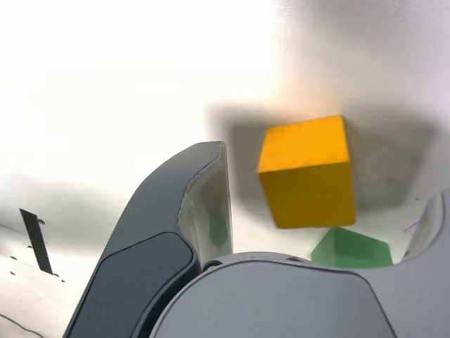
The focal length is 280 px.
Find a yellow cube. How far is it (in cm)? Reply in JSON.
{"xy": [305, 169], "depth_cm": 12.0}
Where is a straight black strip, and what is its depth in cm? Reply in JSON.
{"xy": [30, 218], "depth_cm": 29.9}
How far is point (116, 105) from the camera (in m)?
0.17
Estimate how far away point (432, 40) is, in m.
0.11
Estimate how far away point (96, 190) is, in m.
0.24
